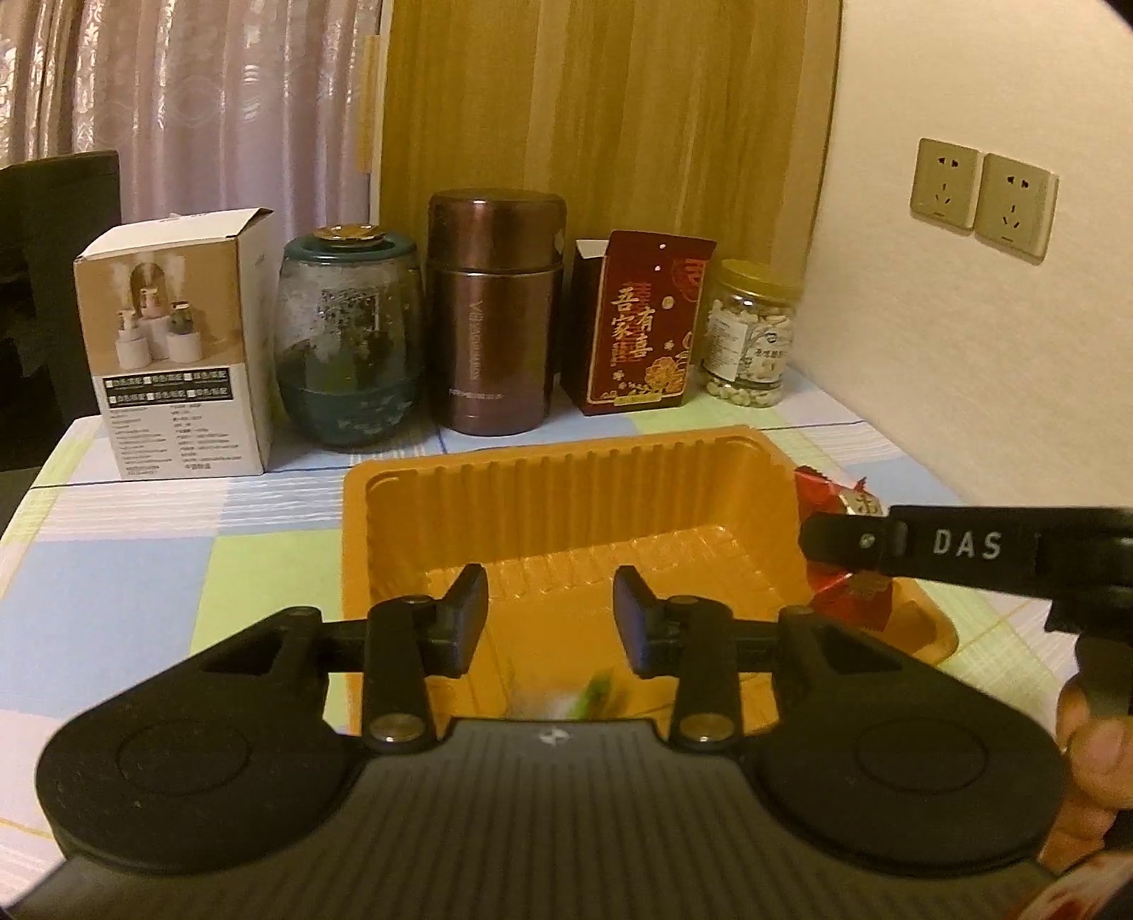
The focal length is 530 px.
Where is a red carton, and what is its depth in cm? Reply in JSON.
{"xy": [635, 289], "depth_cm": 42.5}
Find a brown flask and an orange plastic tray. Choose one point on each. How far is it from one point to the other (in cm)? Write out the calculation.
Brown flask: pixel (493, 279), depth ≈ 37.7 cm
Orange plastic tray: pixel (698, 509), depth ≈ 34.8 cm
Gap in the image plane ≈ 22.0 cm
Depth gap = 37.7 - 34.8 = 2.9 cm
Distance = √(gap in the image plane² + depth gap²) = √(22.0² + 2.9²) = 22.2 cm
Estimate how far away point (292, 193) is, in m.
1.01
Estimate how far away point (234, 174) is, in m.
0.96
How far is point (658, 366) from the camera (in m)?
0.48
